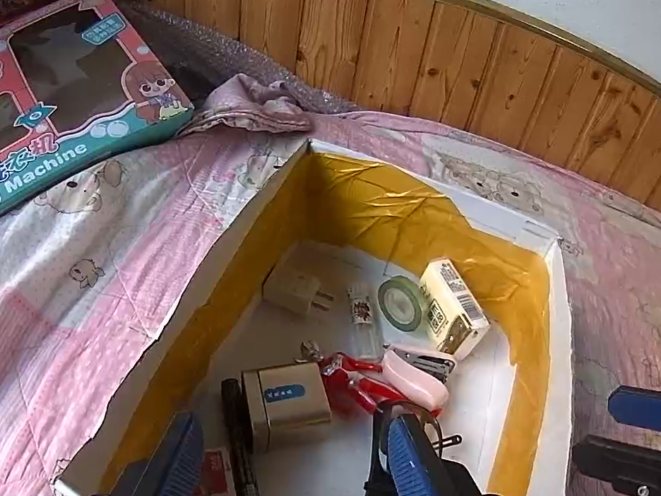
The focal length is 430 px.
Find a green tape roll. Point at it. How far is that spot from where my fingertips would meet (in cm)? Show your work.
Where the fingertips would meet: pixel (293, 422), depth ≈ 13.1 cm
Green tape roll: pixel (401, 303), depth ≈ 38.7 cm
Ahead = object depth − fingertip depth = 38.7 − 13.1 = 25.6 cm
Right of the fingertips ≈ 9.8 cm
Down from the fingertips ≈ -4.0 cm
Distance = √(ahead² + right² + down²) = √(25.6² + 9.8² + (-4.0)²) = 27.7 cm
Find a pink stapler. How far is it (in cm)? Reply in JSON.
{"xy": [412, 381], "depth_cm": 32.1}
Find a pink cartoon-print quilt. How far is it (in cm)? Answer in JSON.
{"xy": [48, 311], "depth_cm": 34.5}
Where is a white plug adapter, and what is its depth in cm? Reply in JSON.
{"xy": [295, 290], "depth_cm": 36.7}
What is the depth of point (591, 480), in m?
0.294
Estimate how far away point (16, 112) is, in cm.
39.3
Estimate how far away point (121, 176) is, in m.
0.426
